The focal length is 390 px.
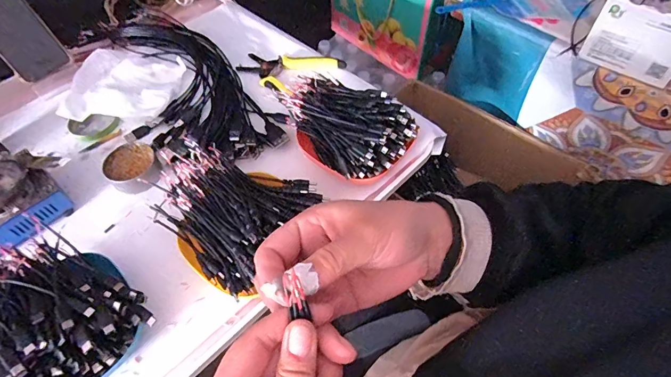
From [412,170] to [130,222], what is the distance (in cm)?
35.9

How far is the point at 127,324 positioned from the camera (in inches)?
14.44

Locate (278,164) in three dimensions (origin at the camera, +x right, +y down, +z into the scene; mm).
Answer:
(-73, -31, 500)

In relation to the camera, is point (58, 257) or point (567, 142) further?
point (567, 142)

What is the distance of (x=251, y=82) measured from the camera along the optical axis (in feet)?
1.97

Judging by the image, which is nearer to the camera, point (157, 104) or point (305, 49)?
point (157, 104)

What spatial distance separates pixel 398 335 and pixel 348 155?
21.4cm

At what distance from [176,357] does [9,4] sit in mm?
549

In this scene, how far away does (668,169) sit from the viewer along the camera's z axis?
614 millimetres

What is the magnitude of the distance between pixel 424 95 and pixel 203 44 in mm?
454

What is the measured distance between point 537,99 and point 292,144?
1.519 ft

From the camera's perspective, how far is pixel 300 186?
44.8cm

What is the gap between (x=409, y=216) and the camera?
0.880ft

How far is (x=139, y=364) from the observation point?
382 millimetres

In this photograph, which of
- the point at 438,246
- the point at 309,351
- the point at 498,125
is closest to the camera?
the point at 309,351

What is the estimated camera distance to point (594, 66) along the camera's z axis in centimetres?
58.5

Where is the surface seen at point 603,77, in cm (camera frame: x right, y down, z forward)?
(40.1, -16.6, 58.6)

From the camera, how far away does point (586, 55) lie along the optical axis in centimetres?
58.3

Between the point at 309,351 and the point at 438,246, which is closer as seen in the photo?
the point at 309,351

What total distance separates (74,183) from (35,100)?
17.7 cm

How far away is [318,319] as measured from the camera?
0.22 m

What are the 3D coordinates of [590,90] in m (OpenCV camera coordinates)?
(0.398, -0.152, 0.612)

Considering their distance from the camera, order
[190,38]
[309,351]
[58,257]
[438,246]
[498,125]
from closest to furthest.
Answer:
[309,351], [438,246], [58,257], [190,38], [498,125]
